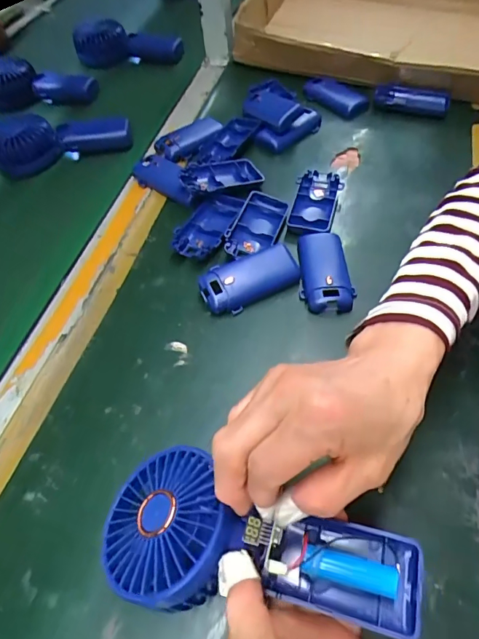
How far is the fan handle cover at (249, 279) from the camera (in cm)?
40.6
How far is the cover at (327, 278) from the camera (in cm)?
40.7
